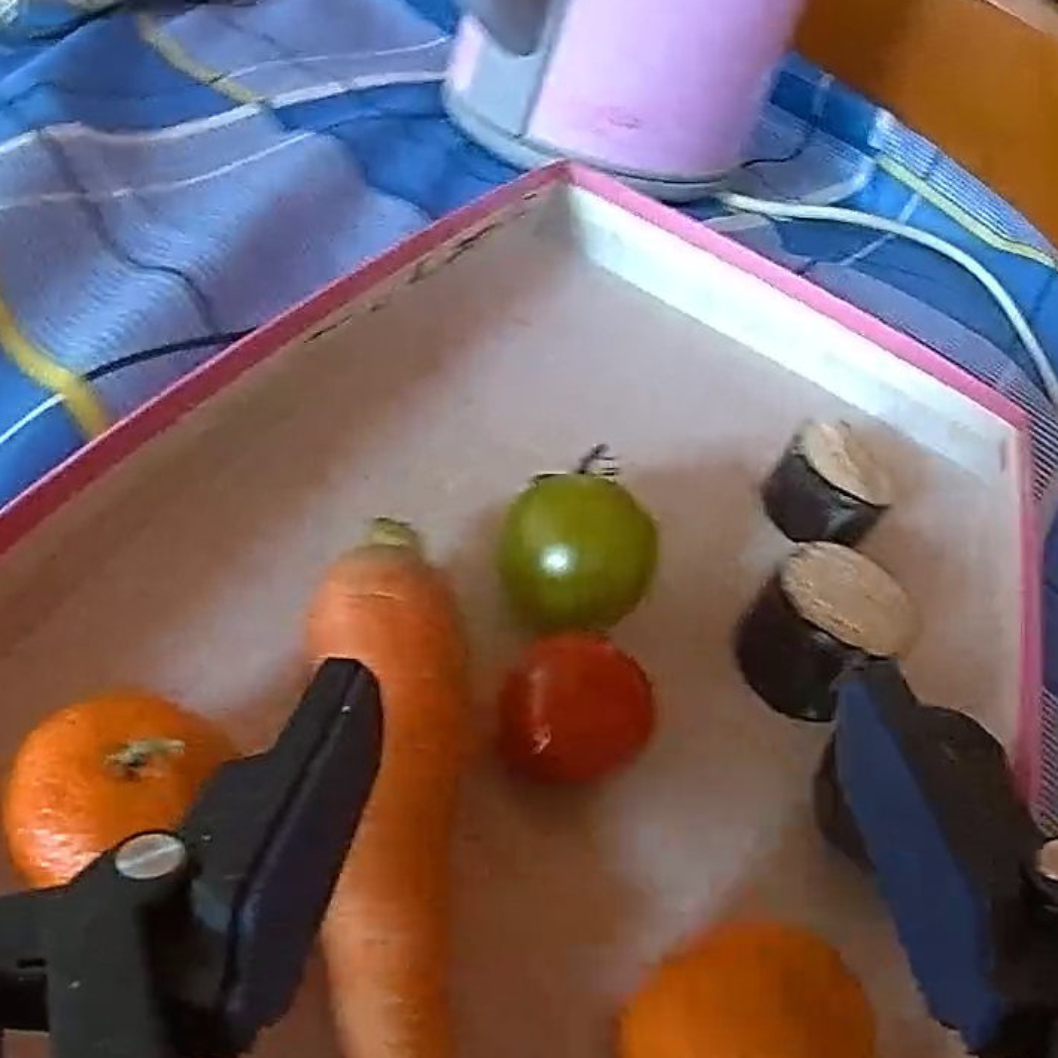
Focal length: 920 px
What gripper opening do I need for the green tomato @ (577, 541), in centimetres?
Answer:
3.3 cm
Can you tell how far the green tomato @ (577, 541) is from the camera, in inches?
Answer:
7.1 in
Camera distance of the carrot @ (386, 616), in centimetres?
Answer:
14.9 cm
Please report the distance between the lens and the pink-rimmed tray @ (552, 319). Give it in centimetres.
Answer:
28.9 cm
